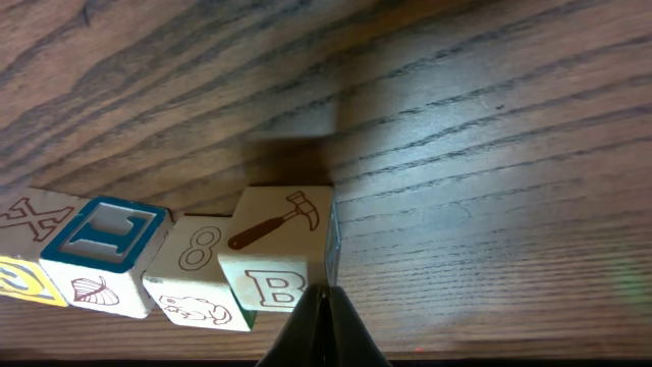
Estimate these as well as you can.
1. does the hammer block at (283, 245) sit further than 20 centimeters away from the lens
No
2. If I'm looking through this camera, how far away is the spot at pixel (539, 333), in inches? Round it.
Its depth is about 6 inches.
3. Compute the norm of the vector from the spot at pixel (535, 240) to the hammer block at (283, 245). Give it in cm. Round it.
That's roughly 9 centimeters.
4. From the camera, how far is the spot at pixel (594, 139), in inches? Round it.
About 3 inches.
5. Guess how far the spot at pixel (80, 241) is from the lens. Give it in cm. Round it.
Depth: 11 centimeters.
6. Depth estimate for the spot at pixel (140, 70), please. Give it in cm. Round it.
The depth is 9 centimeters.
